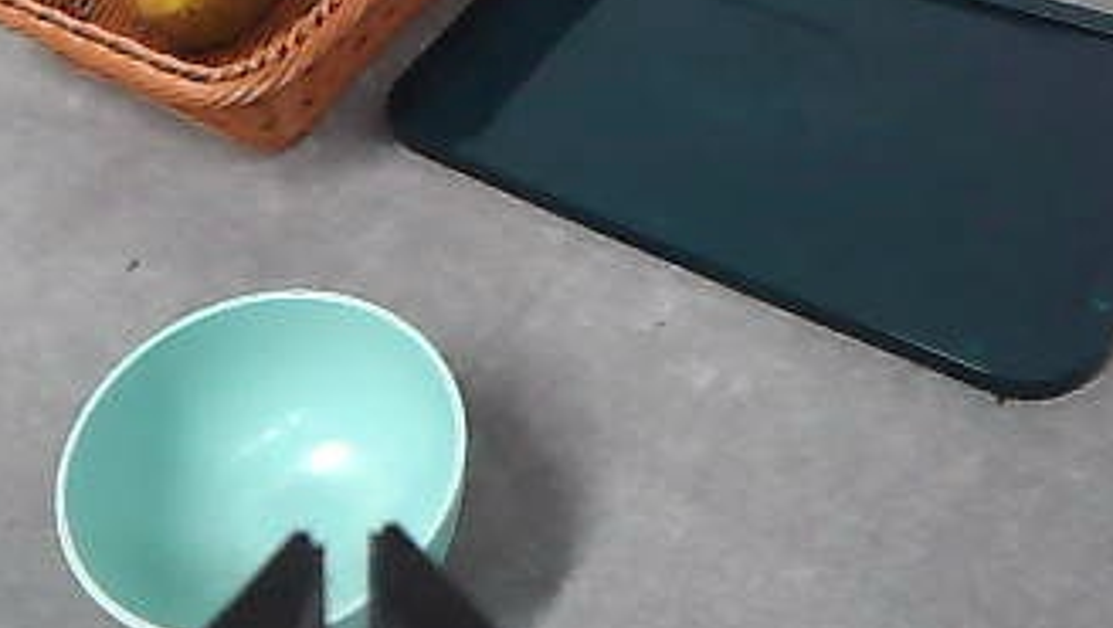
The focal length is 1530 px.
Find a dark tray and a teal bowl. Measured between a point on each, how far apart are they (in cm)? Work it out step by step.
Dark tray: pixel (958, 168), depth: about 51.3 cm
Teal bowl: pixel (286, 412), depth: about 48.6 cm
Difference across the image: about 23.7 cm
Depth difference = 51.3 - 48.6 = 2.7 cm
Straight-line distance = sqrt(difference across the image^2 + depth difference^2) = sqrt(23.7^2 + 2.7^2) = 23.9 cm
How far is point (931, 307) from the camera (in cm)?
47.8
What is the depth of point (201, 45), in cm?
61.8
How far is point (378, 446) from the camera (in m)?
0.475
